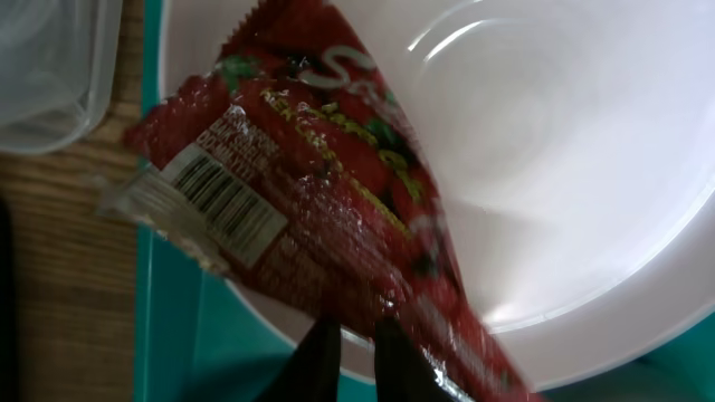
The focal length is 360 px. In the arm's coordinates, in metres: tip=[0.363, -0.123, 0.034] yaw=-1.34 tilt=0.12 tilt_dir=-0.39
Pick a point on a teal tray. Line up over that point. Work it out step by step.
Teal tray: at (212, 356)
Spot straight below the gripper: (354, 320)
Offset right in the picture: about -0.055 m
Offset up in the picture: about -0.048 m
Picture right, in the arm's axes = (cos(yaw), sin(yaw)) = (cos(-1.34), sin(-1.34)) = (0.229, -0.973)
Picture up, in the arm's axes = (-sin(yaw), cos(yaw)) = (0.973, 0.229)
Move = offset right * picture right + offset up * picture up = -0.055 * (0.229, -0.973) + (-0.048) * (0.973, 0.229) = (-0.059, 0.043) m
New position = tip + move = (0.363, -0.123) + (-0.059, 0.043) = (0.304, -0.080) m
Distance to move = sqrt((-0.059)^2 + 0.043^2) = 0.073 m
Lined up before the move (within 0.02 m)? 0.073 >= 0.02, so no
